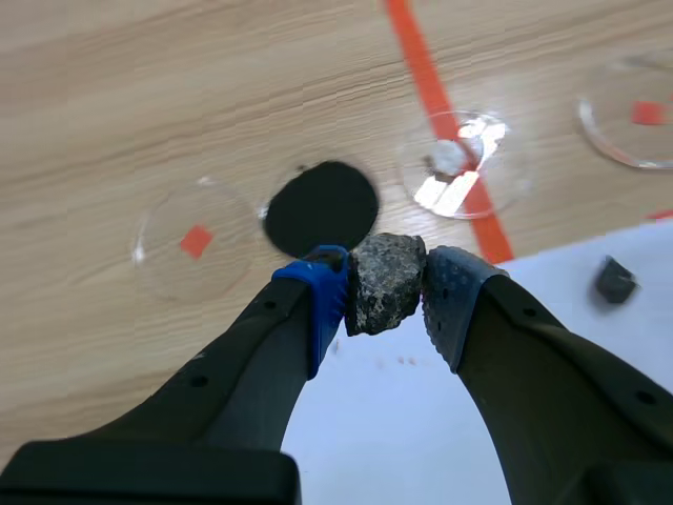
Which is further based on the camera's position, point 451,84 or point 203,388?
point 451,84

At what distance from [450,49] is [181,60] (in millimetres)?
227

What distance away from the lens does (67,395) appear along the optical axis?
0.270 metres

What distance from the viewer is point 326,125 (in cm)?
31.9

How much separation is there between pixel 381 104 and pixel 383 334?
0.177 meters

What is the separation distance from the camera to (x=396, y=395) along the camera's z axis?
0.253 m

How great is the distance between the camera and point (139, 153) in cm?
32.6

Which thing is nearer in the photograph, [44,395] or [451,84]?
[44,395]

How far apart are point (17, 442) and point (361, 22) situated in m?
0.401

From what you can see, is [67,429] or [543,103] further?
[543,103]

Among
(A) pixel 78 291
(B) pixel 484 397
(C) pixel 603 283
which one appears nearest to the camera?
(B) pixel 484 397

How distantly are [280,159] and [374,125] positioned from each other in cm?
7.7

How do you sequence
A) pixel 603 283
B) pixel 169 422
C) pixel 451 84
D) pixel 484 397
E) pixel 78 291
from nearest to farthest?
1. pixel 169 422
2. pixel 484 397
3. pixel 603 283
4. pixel 78 291
5. pixel 451 84

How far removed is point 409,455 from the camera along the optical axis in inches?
9.52

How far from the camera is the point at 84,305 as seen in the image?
289mm

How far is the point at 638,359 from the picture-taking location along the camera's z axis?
247 mm

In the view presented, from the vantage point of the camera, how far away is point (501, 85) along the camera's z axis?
31.8cm

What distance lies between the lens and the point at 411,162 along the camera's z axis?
302 millimetres

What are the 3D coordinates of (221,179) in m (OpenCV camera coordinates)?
(-0.090, -0.061, 0.312)

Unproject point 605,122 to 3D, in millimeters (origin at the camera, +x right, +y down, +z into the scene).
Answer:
(194, -101, 300)

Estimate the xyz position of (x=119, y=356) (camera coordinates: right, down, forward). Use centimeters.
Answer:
(-14.9, 6.4, 27.6)

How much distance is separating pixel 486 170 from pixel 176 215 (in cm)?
22.8

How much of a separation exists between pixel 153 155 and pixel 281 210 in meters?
0.119
